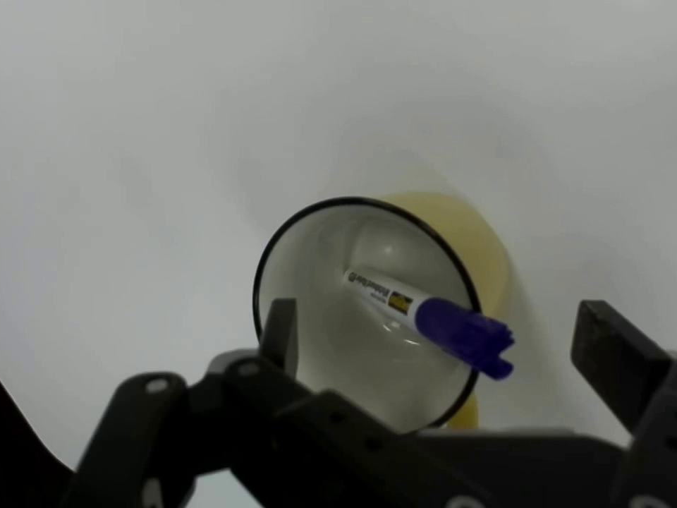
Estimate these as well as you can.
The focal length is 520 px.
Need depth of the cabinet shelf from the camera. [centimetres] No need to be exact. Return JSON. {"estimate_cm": null}
